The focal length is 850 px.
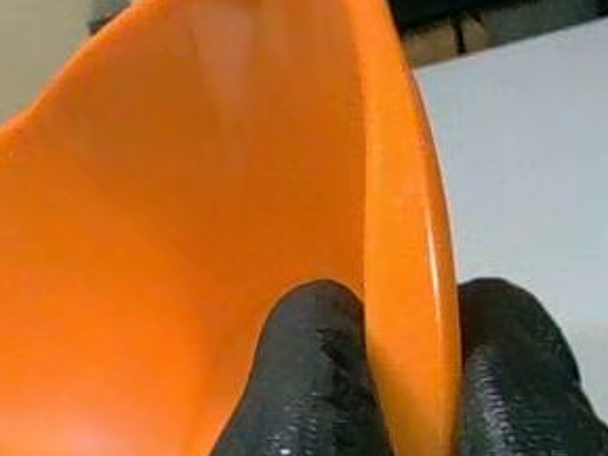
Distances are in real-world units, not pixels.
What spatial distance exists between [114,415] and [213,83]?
96 mm

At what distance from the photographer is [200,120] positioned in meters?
0.191

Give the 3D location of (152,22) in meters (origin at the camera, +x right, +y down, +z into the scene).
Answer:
(-0.032, -0.043, 0.182)

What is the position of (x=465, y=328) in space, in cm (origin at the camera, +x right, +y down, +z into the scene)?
(1.5, 1.0, 8.0)

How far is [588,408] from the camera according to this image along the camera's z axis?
69 millimetres

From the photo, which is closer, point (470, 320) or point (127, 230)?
point (470, 320)

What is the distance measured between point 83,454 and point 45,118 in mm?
87

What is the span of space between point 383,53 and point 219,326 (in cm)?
12.7

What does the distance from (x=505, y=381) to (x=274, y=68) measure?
0.327ft

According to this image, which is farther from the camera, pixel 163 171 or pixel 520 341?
pixel 163 171

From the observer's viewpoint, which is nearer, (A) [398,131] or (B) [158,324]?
(A) [398,131]

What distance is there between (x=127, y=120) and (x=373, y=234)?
0.440 feet

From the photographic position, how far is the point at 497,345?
7.5 cm

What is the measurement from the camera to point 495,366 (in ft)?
0.239

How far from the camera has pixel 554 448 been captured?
2.52 inches

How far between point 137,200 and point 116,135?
0.017 metres

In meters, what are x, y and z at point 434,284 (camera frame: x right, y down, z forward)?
(0.012, 0.005, 0.078)

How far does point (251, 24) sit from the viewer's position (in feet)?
0.517

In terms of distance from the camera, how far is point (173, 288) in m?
0.221

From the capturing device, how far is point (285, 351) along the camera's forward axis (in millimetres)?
74

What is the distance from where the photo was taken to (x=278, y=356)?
74 millimetres
